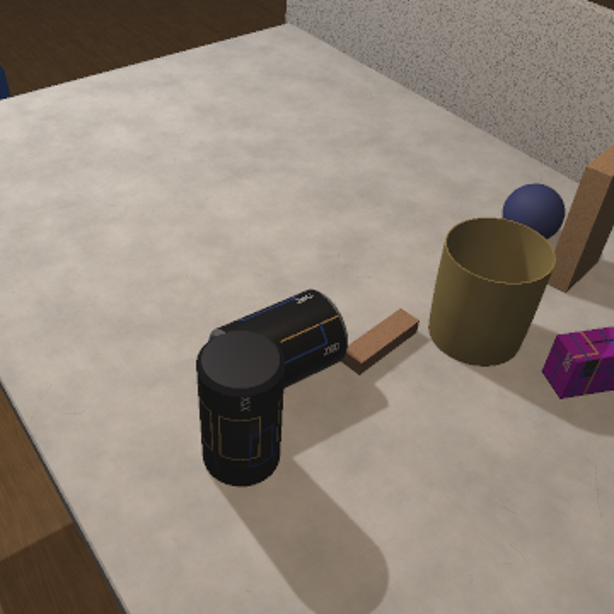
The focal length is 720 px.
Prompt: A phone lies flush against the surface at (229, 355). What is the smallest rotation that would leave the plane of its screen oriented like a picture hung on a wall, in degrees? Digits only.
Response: 90

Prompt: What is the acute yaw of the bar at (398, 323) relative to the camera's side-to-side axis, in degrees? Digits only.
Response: 45

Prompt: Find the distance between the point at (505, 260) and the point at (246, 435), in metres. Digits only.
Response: 0.337

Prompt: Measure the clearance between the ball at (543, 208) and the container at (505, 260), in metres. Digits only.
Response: 0.105

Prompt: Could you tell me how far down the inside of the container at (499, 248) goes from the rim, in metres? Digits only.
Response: 0.104

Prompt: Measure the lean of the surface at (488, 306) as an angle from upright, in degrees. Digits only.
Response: 1

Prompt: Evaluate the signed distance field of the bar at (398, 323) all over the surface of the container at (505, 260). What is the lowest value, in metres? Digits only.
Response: 0.011

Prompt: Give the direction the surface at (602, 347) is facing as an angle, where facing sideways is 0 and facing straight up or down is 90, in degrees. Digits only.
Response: 90

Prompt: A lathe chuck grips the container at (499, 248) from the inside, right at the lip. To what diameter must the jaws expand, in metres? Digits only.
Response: 0.094

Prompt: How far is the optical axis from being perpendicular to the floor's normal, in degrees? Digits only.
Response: 43

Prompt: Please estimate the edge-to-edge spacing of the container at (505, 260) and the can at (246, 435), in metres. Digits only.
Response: 0.195

